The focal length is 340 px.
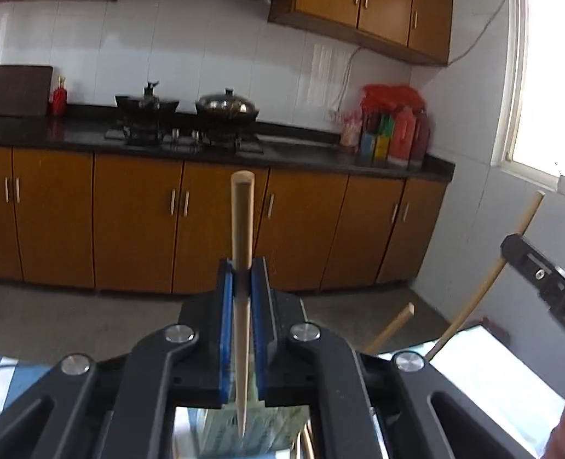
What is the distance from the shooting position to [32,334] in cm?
104.8

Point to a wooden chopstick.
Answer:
[243,223]

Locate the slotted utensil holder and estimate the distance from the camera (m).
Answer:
[251, 434], 0.329 m

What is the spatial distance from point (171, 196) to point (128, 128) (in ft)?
1.356

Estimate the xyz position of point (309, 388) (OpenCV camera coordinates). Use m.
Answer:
(0.007, 0.036, 0.069)

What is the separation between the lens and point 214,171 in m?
1.333

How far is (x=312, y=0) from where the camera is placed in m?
1.341

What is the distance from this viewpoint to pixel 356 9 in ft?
4.685

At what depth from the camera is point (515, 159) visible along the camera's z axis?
1.511 m

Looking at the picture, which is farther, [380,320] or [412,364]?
[380,320]

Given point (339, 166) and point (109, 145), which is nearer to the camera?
point (109, 145)

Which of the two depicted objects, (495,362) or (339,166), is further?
(339,166)

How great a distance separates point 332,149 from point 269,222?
0.706 m

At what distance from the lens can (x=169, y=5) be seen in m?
1.419

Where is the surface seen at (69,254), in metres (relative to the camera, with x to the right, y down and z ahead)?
(-0.921, 0.138, 1.260)

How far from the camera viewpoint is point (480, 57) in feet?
4.942

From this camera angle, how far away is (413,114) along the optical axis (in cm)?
178.4

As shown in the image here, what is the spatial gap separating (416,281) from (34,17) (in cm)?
279.3

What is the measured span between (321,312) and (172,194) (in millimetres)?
961
